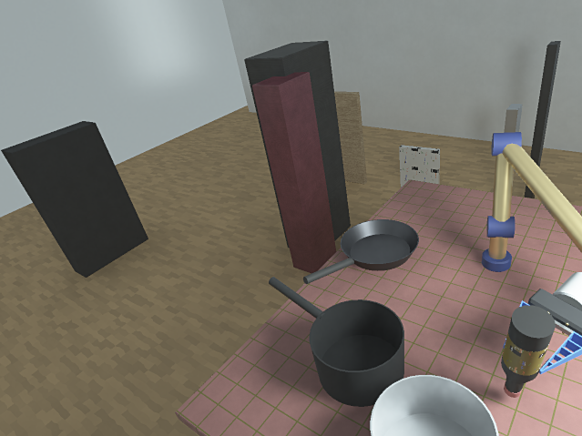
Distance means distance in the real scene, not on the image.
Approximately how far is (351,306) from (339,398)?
0.203 m

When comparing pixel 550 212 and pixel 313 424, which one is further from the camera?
pixel 550 212

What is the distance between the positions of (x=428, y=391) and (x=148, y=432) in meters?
1.552

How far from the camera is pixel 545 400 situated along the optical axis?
2.402 ft

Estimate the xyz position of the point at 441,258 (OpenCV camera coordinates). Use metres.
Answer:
(0.444, 0.122, 1.149)

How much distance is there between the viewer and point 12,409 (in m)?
2.087

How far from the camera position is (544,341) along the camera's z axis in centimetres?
57.1

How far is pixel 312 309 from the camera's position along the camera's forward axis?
35.54 inches

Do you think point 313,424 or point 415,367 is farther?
point 415,367

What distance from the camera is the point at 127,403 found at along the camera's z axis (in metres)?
1.972

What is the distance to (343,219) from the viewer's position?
2.867 meters

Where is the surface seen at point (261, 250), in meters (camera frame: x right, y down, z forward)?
(-0.210, 0.241, 2.906)

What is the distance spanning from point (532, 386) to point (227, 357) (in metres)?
1.622

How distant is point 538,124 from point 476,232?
1.691 m

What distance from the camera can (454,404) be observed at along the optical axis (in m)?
0.706

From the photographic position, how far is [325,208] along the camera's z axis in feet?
8.164

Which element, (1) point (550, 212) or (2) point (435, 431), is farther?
(1) point (550, 212)
